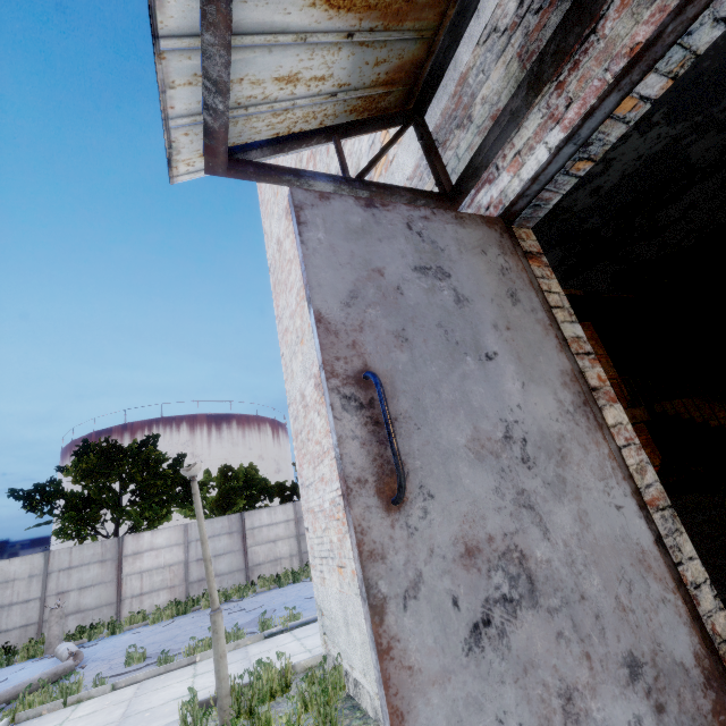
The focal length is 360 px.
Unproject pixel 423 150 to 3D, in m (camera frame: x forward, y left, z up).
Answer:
(2.53, -0.42, 1.48)

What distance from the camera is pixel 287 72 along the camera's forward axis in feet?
5.63

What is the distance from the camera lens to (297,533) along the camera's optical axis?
20922 millimetres

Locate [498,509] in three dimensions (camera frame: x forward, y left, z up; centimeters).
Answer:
(121, -45, -49)

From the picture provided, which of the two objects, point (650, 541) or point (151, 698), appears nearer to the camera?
point (650, 541)

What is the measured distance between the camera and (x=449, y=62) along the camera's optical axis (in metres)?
2.34

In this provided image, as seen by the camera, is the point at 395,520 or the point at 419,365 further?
the point at 419,365

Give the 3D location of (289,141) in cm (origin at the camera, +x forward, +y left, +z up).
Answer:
(200, 40, 122)

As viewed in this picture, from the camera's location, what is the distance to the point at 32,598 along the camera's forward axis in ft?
53.2

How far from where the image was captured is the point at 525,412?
1437 millimetres

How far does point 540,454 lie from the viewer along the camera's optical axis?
4.49 ft

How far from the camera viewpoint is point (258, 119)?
181 centimetres

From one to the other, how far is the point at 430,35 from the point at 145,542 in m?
22.8

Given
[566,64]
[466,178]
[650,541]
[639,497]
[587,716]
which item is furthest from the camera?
[466,178]

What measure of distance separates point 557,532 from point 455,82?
260cm

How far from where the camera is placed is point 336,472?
4.85 m

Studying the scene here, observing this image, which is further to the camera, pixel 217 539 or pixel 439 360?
pixel 217 539

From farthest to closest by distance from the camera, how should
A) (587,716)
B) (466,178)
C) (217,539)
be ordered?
(217,539) > (466,178) > (587,716)

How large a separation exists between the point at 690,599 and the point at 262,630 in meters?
9.75

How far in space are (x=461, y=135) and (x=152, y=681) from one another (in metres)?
10.4

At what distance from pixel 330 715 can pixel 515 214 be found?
202 inches

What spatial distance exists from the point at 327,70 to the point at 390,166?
1335 mm

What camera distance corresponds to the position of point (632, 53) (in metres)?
1.38
